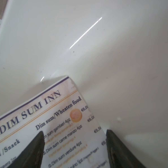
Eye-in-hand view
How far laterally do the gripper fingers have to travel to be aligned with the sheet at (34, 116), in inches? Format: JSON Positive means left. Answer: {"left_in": 2.0}
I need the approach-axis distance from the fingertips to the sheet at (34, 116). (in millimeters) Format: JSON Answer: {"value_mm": 20}
